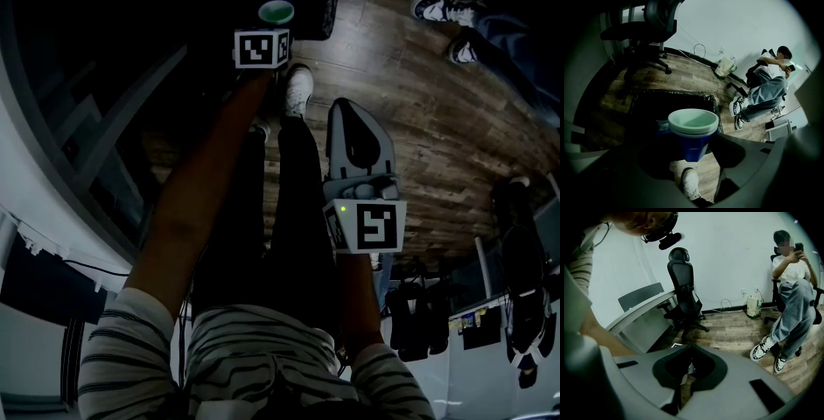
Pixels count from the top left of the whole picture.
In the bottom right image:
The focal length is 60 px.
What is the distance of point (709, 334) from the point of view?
2.892 ft

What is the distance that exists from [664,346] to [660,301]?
84.3 cm

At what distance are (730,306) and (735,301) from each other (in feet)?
0.455

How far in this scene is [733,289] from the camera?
0.908m

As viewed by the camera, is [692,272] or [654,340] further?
[654,340]

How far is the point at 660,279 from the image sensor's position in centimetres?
109.2

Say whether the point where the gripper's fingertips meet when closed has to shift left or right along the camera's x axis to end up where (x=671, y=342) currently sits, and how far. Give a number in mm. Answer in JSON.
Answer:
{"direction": "left", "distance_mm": 377}

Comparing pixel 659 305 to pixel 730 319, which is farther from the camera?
pixel 730 319

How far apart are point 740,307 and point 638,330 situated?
183.1 cm

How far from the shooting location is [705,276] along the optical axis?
0.939 metres

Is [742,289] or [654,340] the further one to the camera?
[654,340]

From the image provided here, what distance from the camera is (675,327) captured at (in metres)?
1.310

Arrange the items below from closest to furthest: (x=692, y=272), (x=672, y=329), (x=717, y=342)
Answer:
(x=717, y=342), (x=692, y=272), (x=672, y=329)

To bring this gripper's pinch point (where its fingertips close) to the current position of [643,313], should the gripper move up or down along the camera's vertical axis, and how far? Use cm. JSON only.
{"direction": "up", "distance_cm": 6.9}

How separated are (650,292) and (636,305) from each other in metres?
0.747

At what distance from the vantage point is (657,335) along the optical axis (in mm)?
1041

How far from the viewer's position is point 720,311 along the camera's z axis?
4.036 feet

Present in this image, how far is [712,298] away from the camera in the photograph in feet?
3.734

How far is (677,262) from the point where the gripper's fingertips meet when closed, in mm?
684

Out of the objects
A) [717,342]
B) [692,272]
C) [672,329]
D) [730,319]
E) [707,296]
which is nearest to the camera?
[717,342]

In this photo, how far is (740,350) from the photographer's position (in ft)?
1.689

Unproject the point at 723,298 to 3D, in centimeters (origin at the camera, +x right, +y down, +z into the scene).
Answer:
(55.2, -30.9, 106.7)

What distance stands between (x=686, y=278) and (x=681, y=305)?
1.192ft

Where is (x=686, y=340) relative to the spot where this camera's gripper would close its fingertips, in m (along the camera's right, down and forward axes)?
(-0.113, 0.349, 0.838)

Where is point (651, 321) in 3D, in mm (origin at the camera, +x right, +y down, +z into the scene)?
(-751, 104, 963)

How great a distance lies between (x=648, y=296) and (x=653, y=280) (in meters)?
0.430

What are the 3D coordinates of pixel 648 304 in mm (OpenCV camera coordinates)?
(-331, -76, 388)
